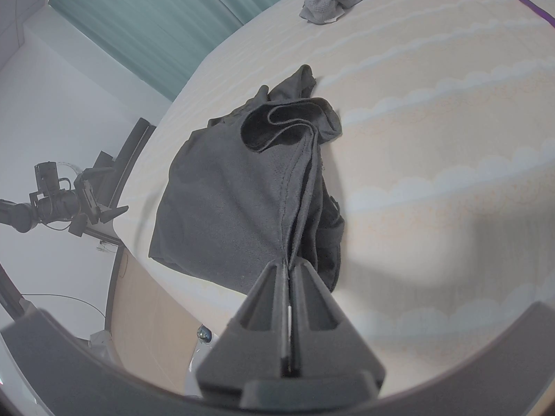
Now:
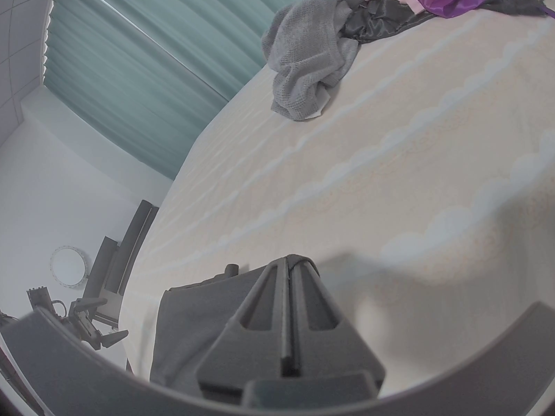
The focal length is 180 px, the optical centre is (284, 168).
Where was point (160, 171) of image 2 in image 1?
[160, 91]
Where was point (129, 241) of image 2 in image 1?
[124, 156]
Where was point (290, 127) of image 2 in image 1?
[312, 27]
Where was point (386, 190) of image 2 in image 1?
[366, 43]
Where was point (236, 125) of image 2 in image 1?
[258, 36]
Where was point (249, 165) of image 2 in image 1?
[275, 51]
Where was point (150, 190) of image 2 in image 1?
[149, 108]
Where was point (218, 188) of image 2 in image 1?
[244, 70]
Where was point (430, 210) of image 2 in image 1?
[386, 46]
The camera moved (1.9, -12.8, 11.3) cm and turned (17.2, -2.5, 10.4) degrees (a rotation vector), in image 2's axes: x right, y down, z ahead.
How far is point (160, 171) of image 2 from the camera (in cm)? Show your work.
In image 1: (160, 91)
Lens distortion: too large to triangulate
Depth by eye ≈ 225.4 cm
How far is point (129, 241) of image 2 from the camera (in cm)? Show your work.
In image 1: (124, 156)
Lens distortion: too large to triangulate
Depth by eye ≈ 161.2 cm
